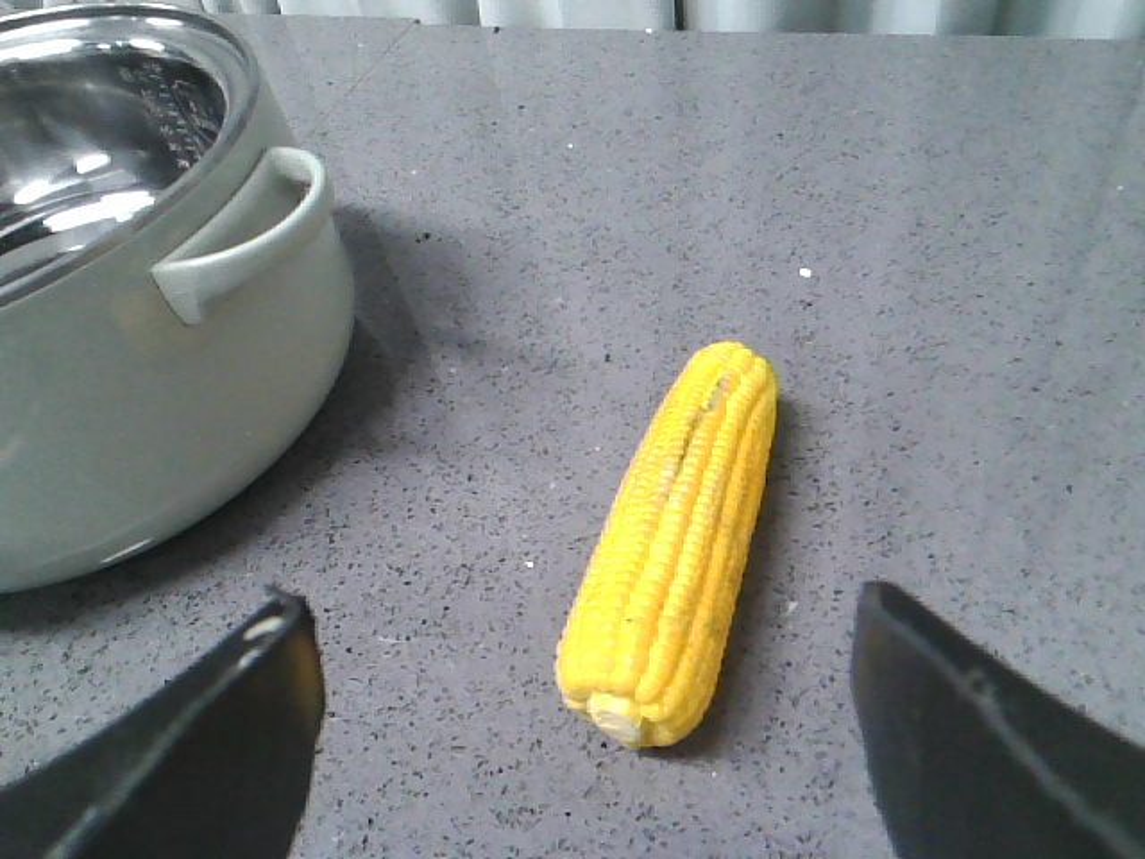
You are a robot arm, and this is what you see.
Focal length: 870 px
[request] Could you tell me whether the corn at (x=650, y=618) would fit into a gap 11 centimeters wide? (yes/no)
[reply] yes
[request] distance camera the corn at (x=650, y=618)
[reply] 25.6 centimeters, roughly.
